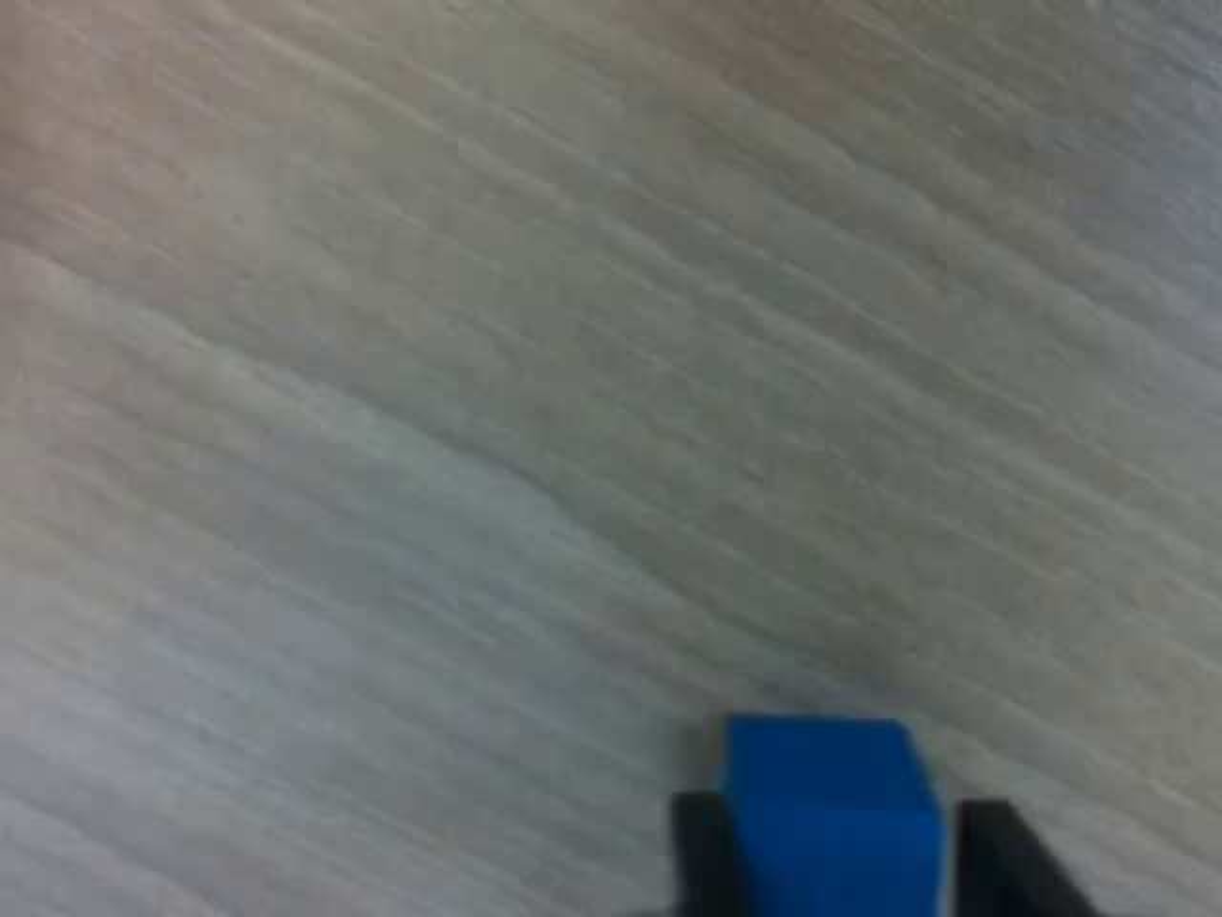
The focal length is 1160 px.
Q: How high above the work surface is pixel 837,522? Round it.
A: 0.00m.
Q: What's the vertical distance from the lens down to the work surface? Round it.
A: 0.16m.
